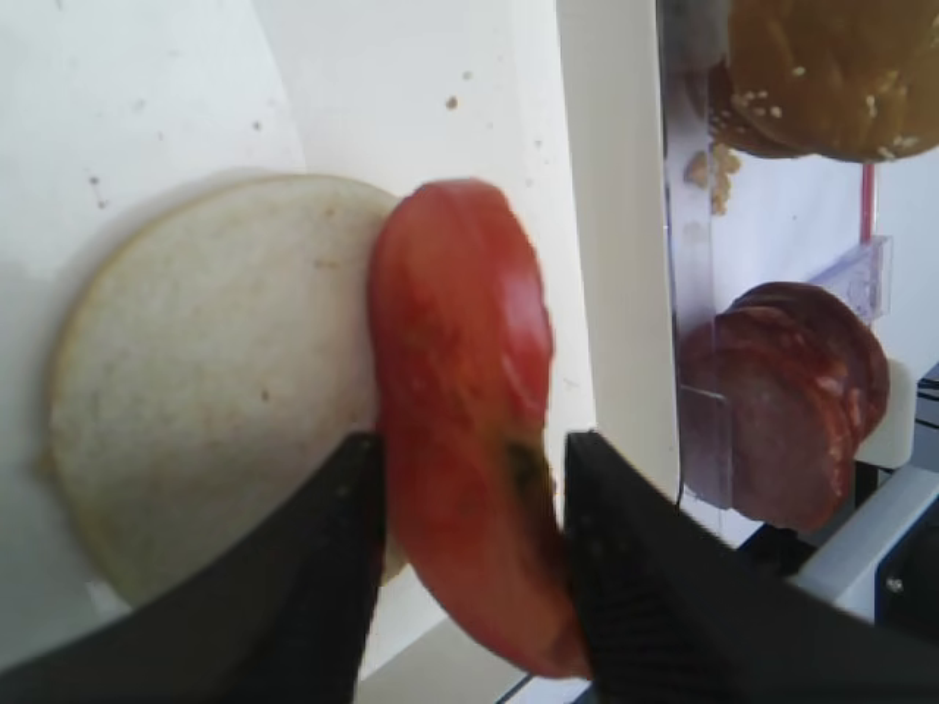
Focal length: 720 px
<question>Looking at the wrist feed, should the fingers be moved up or down to point at the tomato slice near x=467, y=412?</question>
<answer>up</answer>
